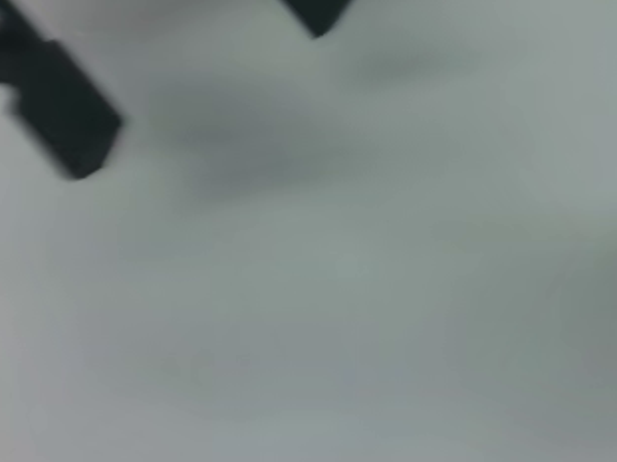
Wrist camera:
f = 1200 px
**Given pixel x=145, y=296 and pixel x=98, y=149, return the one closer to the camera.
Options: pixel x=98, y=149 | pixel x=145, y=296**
pixel x=98, y=149

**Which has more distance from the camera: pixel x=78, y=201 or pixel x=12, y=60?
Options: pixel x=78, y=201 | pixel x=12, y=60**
pixel x=78, y=201

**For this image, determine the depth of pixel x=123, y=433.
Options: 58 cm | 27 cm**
27 cm

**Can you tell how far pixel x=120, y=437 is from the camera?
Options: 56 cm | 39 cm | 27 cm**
27 cm

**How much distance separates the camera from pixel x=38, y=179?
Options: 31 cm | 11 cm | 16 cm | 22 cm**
31 cm

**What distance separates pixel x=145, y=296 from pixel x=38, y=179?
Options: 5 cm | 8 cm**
5 cm

